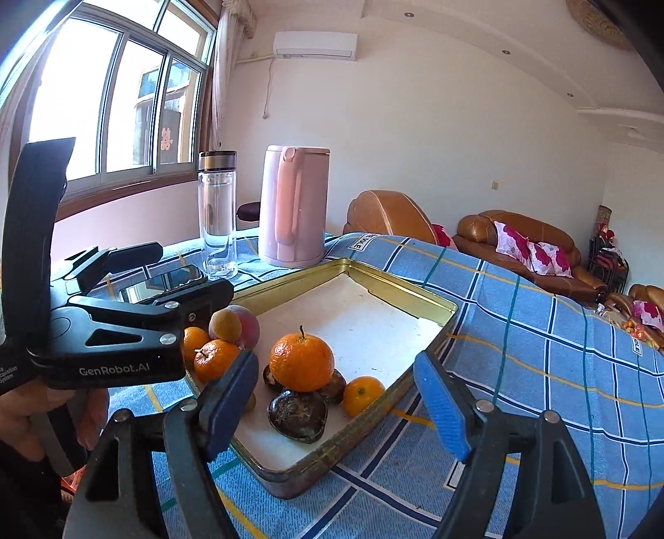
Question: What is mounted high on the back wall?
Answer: It is a white air conditioner.

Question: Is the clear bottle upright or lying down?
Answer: The clear bottle is standing upright.

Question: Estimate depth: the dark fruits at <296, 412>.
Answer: approx. 0.16 metres

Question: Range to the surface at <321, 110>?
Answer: approx. 2.05 metres

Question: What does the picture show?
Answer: A gripper is held over a tray of fruit on a blue plaid tablecloth, with a bottle, a pink kettle and brown leather sofas in the room behind.

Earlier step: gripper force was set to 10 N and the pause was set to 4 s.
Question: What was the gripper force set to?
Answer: The gripper force was set to 10 N.

